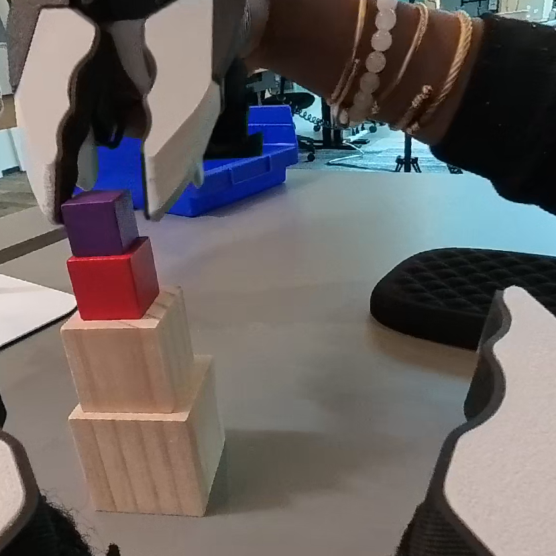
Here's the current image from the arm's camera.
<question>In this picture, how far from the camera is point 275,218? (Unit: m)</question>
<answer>Around 0.625 m.</answer>
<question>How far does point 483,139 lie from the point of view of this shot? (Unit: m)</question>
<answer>Somewhere near 0.318 m.</answer>
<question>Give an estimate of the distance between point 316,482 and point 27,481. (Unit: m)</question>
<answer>About 0.187 m.</answer>
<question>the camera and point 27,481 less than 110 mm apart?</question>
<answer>Yes.</answer>
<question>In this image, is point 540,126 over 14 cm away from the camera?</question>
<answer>Yes.</answer>
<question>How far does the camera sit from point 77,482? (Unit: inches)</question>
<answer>Estimated at 9.6 in.</answer>
